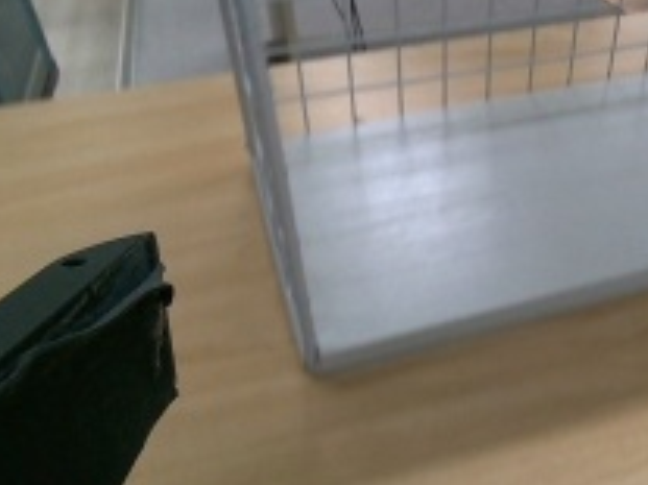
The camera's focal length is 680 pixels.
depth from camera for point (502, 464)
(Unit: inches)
around 8 inches
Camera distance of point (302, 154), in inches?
around 14 inches
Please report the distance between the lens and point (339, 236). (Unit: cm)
around 30 centimetres
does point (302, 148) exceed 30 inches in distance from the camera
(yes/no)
no
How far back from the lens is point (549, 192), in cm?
around 31 centimetres
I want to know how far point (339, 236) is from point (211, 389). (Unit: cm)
around 9 centimetres
